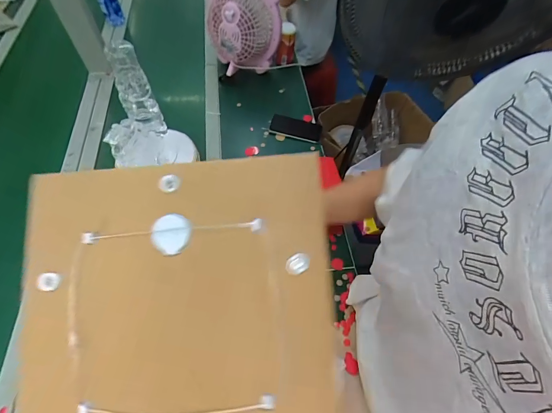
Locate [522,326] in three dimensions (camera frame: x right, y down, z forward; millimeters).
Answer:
(147, 72, 182)

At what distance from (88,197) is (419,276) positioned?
0.940 feet

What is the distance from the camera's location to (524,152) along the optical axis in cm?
20.6

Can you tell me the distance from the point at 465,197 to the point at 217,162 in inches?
7.76

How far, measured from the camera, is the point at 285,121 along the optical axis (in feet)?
3.057

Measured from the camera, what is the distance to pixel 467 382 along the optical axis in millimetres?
233

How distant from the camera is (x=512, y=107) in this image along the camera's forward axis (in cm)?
22.4

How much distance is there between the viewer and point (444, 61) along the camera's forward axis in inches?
26.32

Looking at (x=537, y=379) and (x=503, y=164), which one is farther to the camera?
(x=503, y=164)

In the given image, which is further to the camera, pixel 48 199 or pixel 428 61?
pixel 428 61

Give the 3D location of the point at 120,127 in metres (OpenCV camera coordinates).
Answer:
(-0.388, -0.197, 0.762)

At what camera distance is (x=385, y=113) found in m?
1.383

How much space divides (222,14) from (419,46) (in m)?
0.620

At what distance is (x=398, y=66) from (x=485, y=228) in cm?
56.5

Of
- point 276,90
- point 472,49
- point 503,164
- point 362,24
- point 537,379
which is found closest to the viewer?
point 537,379

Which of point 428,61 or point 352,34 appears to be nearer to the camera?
point 428,61

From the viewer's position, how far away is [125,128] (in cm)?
77.8

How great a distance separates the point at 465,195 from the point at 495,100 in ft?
0.255

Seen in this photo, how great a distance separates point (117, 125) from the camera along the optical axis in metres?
0.757

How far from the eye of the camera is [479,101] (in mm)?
254

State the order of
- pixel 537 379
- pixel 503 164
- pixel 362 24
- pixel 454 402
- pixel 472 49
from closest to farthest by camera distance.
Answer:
1. pixel 537 379
2. pixel 503 164
3. pixel 454 402
4. pixel 472 49
5. pixel 362 24

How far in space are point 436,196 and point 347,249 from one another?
0.444 metres

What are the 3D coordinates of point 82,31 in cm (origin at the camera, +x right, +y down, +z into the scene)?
(-59.8, -54.3, 94.7)
